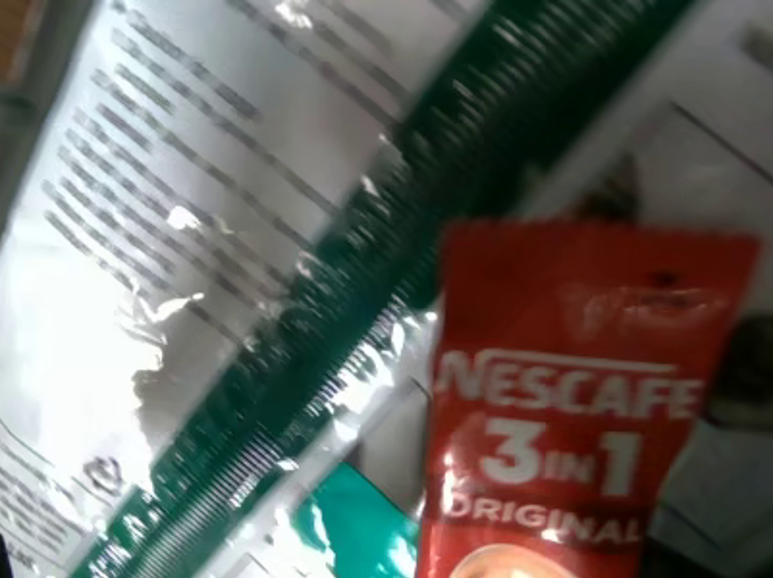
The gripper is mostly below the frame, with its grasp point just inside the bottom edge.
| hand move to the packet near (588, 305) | Right: 36 mm, up: 43 mm, forward: 0 mm. |
